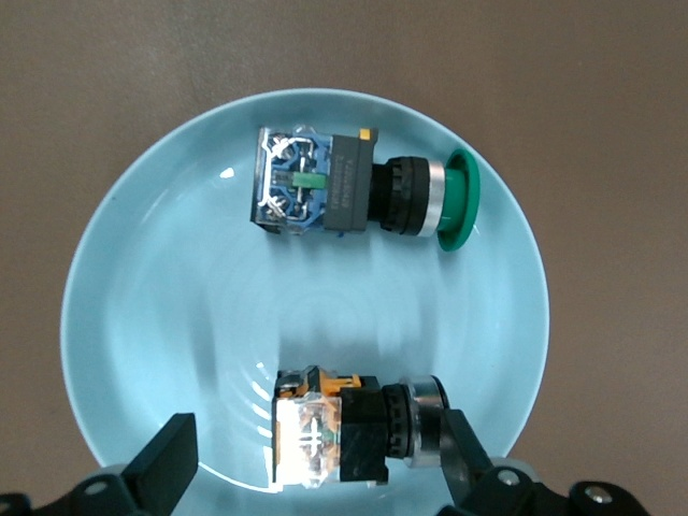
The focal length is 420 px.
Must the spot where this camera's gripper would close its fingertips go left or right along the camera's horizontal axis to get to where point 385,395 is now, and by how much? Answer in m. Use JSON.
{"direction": "right", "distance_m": 0.025}

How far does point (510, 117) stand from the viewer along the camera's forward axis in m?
0.179

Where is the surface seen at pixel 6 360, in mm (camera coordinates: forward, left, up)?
(160, 132, -38)

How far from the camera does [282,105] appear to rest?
0.495ft

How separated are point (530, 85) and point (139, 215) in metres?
0.169

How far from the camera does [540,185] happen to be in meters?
0.183

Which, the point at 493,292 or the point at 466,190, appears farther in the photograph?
the point at 493,292

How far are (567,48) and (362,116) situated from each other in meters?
0.100

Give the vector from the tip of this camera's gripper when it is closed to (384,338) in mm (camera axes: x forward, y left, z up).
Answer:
(14, -26, 30)

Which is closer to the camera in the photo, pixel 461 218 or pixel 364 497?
pixel 461 218

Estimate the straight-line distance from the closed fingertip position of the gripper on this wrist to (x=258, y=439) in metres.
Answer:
0.031

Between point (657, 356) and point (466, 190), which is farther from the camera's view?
point (657, 356)

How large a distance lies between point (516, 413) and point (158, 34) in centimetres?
20.9

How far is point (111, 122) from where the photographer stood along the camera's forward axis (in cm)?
15.8

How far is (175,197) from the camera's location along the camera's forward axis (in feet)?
0.522

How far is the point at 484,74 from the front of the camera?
0.577 feet

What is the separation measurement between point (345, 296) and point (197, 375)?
2.69 inches

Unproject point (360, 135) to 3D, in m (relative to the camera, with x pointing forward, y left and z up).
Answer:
(0.146, -0.005, 0.044)

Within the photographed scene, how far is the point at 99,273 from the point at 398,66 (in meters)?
0.141

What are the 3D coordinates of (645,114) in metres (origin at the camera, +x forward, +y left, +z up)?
(0.187, -0.135, 0.067)

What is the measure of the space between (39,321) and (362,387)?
0.419ft

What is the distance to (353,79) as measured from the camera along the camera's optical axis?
0.554 ft

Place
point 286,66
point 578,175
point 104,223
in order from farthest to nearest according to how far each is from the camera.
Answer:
point 578,175
point 286,66
point 104,223

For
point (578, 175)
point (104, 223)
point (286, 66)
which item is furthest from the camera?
point (578, 175)

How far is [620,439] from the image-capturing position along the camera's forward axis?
7.86 inches

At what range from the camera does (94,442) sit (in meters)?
0.147

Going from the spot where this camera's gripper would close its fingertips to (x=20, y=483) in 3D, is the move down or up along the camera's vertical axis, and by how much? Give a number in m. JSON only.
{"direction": "down", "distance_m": 0.025}
